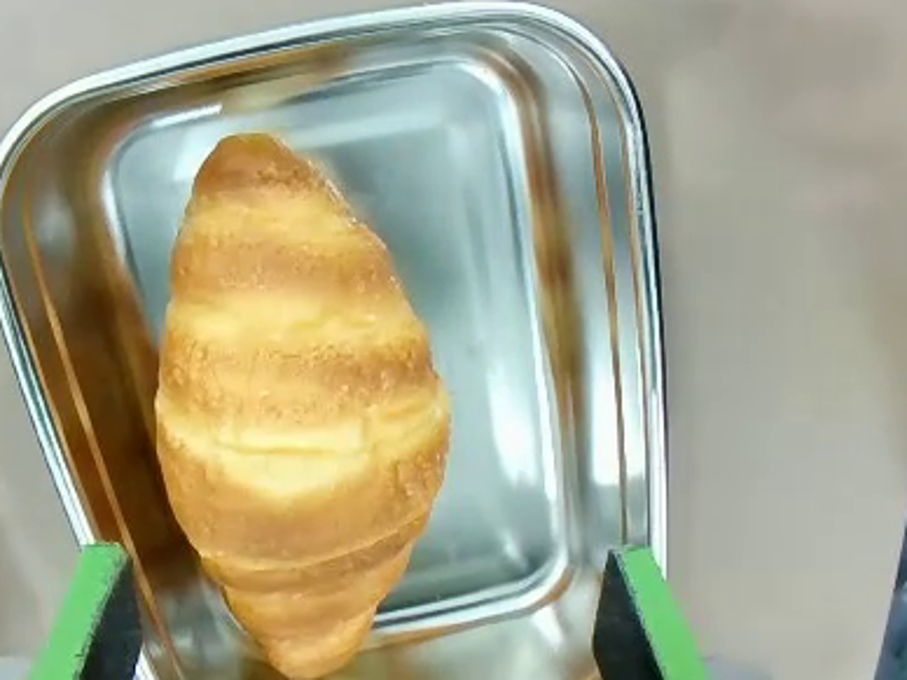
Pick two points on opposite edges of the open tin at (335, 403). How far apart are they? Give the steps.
Actual size ≈ 12.8 cm
Endpoints: (50, 461), (660, 339)
Size in pixels = sqrt((660 - 50)^2 + (461 - 339)^2) = 622 px
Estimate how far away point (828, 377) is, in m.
0.239
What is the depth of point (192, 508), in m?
0.183
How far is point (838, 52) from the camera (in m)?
0.204
